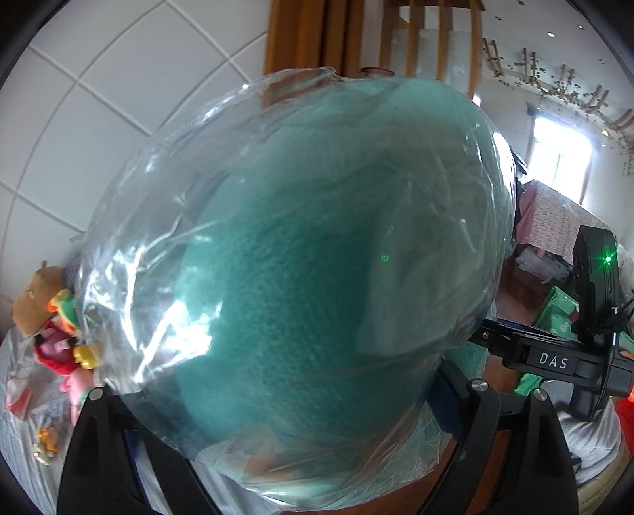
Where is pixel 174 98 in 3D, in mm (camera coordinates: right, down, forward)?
(-465, -557, 550)

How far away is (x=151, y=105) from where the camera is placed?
500mm

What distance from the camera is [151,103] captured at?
49.6cm

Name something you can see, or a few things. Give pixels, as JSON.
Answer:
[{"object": "big green bulge", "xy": [317, 258]}]

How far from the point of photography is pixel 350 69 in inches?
36.66

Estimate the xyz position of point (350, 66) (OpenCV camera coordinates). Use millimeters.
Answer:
(173, -1036, 922)

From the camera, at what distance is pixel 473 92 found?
0.972 m

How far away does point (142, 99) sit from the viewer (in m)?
0.465

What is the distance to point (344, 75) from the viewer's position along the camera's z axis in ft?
3.149

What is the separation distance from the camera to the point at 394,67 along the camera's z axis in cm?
123.2

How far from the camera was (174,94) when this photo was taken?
0.543 meters
